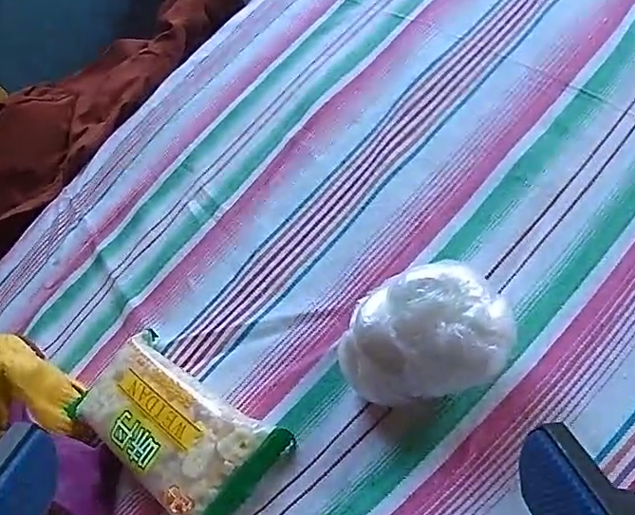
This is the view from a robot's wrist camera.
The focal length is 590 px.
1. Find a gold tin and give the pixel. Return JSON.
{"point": null}
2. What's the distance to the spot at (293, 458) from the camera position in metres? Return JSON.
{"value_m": 0.216}
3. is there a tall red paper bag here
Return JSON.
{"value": false}
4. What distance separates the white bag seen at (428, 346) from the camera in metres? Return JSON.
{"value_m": 0.174}
